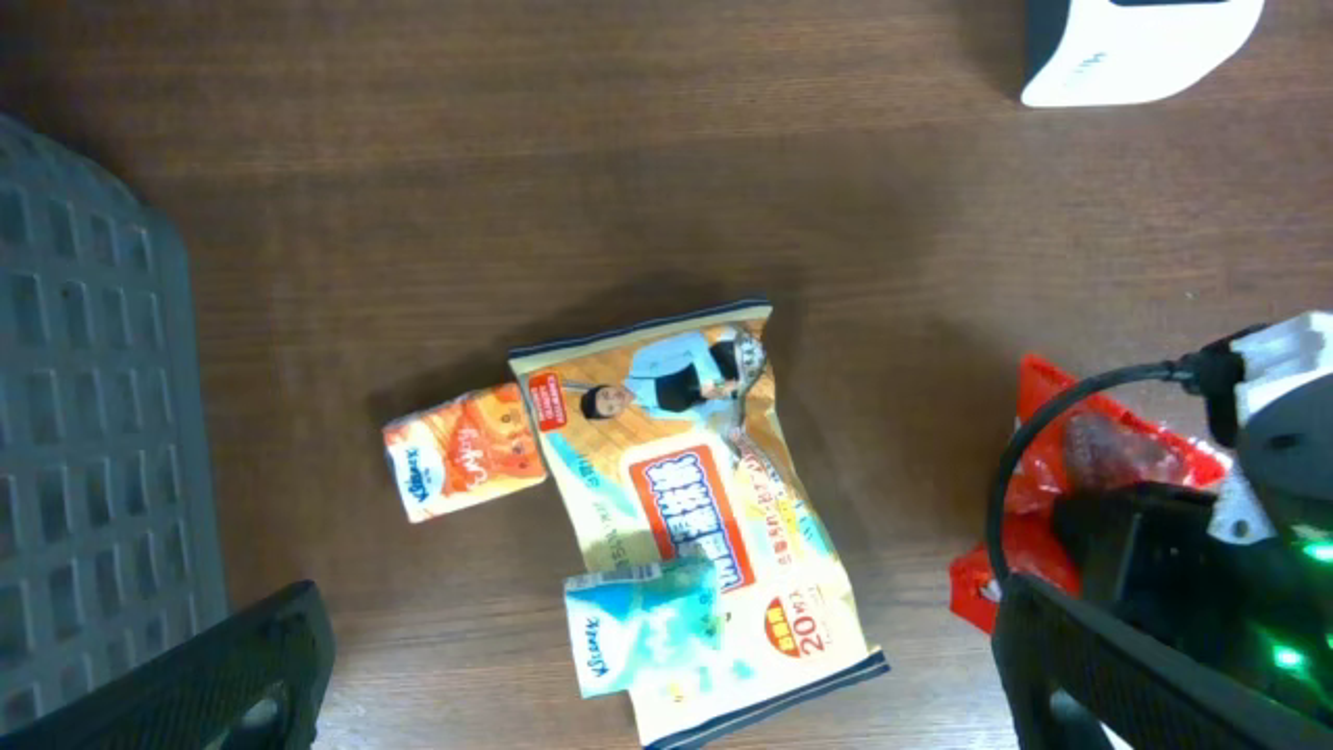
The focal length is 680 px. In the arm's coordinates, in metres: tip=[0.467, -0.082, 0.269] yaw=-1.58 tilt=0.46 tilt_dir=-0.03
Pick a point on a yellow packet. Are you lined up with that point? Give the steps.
Yellow packet: at (650, 394)
Where the gripper would land: (659, 450)
Offset right in the image: about -0.004 m
Offset up in the image: about 0.027 m
Image right, in the arm's axes = (cos(yaw), sin(yaw)) = (cos(-1.58), sin(-1.58)) = (-0.009, -1.000)
Image up, in the arm's axes = (-sin(yaw), cos(yaw)) = (1.000, -0.009)
Move = offset right * image right + offset up * image up = -0.004 * (-0.009, -1.000) + 0.027 * (1.000, -0.009) = (0.027, 0.004) m
Goal = tip + move = (0.467, -0.082) + (0.027, 0.004) = (0.494, -0.078) m
Distance to move = sqrt(0.027^2 + 0.004^2) = 0.027 m
Lined up (within 0.02 m)? 0.027 >= 0.02, so no
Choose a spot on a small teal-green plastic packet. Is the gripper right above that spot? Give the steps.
Small teal-green plastic packet: at (646, 626)
Where the gripper would land: (659, 450)
Offset right in the image: about -0.004 m
Offset up in the image: about -0.081 m
Image right, in the arm's axes = (cos(yaw), sin(yaw)) = (cos(-1.58), sin(-1.58)) = (-0.009, -1.000)
Image up, in the arm's axes = (-sin(yaw), cos(yaw)) = (1.000, -0.009)
Move = offset right * image right + offset up * image up = -0.004 * (-0.009, -1.000) + (-0.081) * (1.000, -0.009) = (-0.081, 0.005) m
Goal = tip + move = (0.467, -0.082) + (-0.081, 0.005) = (0.386, -0.077) m
Distance to move = sqrt((-0.081)^2 + 0.005^2) = 0.081 m
Lined up (within 0.02 m)? 0.081 >= 0.02, so no
